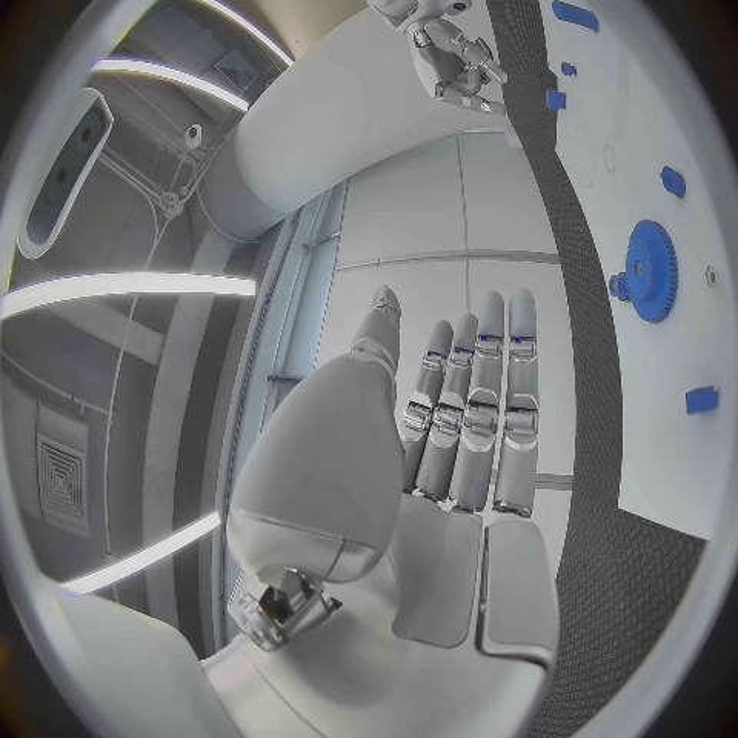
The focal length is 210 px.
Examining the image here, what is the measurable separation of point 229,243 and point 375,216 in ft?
4.558

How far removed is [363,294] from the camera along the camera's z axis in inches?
41.43

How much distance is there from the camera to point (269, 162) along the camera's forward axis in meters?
0.940

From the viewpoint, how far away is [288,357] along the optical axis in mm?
1620

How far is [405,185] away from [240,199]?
45.30 inches

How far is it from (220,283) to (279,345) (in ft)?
2.202

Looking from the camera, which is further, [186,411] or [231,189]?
[186,411]

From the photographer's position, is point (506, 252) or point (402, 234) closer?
point (506, 252)

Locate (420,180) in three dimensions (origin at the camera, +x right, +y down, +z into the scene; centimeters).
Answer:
(28.5, -91.1, 101.9)

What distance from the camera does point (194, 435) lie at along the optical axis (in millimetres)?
1309

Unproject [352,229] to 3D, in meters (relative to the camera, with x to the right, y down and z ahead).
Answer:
(-0.122, -0.708, 1.177)

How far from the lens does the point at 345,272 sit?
1.139 m

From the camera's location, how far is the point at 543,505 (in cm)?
55.6

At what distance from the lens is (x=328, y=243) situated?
165.0 centimetres

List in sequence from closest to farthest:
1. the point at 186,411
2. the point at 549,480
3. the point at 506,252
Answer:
the point at 549,480
the point at 506,252
the point at 186,411

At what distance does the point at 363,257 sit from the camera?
1096 millimetres

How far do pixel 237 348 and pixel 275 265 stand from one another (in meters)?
0.644

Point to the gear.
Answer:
[648, 272]
